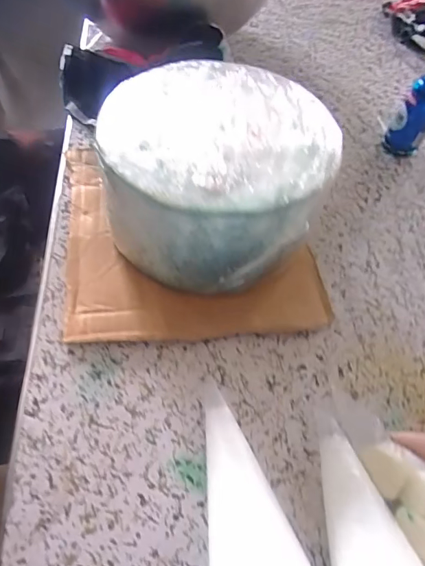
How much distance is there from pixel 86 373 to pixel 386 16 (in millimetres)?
534

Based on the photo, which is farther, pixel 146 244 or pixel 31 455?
pixel 146 244

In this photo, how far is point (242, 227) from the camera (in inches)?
9.07

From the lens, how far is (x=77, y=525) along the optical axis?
21.1 centimetres

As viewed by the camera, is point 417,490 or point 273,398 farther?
point 273,398

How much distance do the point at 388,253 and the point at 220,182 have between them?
166 millimetres

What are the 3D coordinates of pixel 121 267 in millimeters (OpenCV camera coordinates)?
(-65, -11, 290)

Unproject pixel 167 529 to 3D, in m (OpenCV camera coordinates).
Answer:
(-0.025, 0.129, 0.218)

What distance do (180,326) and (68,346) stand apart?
0.072 meters

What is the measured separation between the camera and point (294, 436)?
0.253 meters

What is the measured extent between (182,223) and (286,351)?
0.113 meters

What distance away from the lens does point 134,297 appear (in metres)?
0.280

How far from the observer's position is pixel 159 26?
1.190 feet

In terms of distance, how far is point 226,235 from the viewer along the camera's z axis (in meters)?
0.234

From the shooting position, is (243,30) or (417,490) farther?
(243,30)

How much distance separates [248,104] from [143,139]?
7.6 centimetres

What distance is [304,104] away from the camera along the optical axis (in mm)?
283

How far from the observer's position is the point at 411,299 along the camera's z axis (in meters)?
0.316

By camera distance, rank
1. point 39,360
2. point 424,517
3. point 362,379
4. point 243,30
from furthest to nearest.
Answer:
point 243,30
point 362,379
point 39,360
point 424,517

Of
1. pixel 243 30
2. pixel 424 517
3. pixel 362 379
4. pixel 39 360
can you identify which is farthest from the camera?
pixel 243 30

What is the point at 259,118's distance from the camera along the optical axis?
0.878 feet

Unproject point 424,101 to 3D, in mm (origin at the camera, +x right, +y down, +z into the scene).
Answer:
(163, -143, 354)

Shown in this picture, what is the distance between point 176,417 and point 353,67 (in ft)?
1.356
